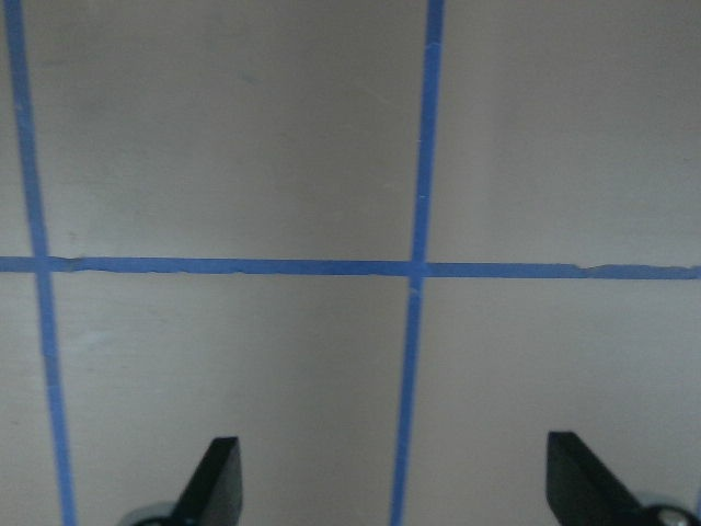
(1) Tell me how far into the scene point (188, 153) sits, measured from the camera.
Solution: About 30.8 centimeters.
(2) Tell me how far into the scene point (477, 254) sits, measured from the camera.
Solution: About 33.4 centimeters.
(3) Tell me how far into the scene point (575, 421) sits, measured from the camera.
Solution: About 36.9 centimeters.
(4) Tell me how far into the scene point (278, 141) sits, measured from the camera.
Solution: About 30.9 centimeters.
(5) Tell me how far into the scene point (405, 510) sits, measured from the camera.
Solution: About 38.0 centimeters.
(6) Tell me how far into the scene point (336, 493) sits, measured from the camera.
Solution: About 37.4 centimeters.
